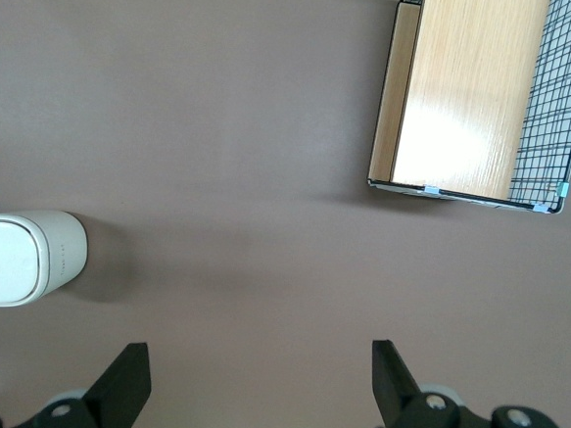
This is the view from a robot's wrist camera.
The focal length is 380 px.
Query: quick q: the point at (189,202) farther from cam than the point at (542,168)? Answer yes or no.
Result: Yes.
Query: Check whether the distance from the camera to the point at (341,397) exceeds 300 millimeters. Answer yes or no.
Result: Yes.
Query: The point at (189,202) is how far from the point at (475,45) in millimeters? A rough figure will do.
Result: Around 480 millimeters.
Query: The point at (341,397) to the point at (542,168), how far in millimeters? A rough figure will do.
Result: Around 500 millimeters.
